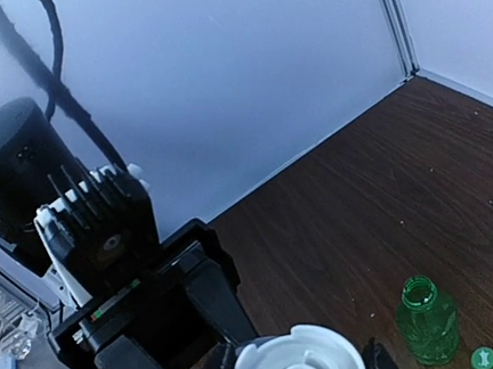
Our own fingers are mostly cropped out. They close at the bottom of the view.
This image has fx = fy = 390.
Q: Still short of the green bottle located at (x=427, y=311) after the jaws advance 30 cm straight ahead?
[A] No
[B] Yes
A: A
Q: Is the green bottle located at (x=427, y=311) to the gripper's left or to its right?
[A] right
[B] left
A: A
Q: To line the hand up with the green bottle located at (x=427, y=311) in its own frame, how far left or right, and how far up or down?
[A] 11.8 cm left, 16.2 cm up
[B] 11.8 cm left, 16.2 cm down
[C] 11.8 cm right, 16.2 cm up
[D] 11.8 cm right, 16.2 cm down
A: D
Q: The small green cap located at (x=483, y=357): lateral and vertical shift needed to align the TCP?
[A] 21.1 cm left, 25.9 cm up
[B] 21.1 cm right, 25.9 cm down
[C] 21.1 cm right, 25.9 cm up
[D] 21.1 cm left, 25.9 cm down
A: B
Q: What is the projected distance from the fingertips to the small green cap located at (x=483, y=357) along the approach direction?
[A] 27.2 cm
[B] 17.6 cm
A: B
